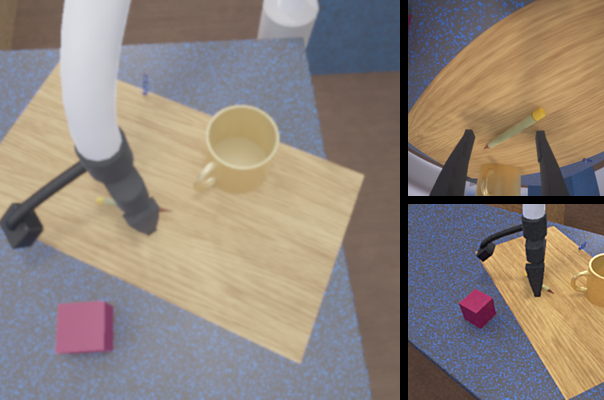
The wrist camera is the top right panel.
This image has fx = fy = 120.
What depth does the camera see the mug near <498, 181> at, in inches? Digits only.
6.9

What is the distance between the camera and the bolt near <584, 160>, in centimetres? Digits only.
17.8

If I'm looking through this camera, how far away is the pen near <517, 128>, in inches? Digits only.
4.6

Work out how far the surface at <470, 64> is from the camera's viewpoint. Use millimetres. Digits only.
87

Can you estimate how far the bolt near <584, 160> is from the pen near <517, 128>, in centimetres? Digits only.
18.4

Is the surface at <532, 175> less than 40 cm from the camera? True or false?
true

